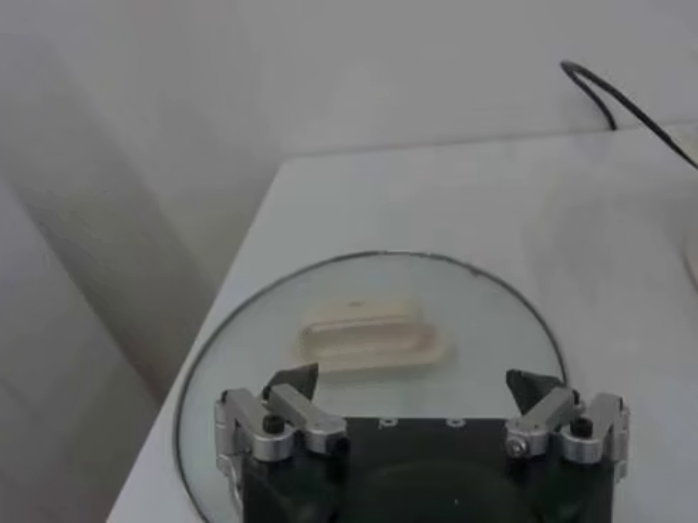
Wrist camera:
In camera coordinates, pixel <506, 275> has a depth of 16.5 inches.
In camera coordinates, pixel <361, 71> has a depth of 23.3 inches.
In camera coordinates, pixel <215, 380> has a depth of 14.7 inches.
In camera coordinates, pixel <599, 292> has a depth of 15.0 inches.
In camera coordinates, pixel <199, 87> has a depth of 24.6 inches.
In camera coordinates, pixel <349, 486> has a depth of 5.2 inches.
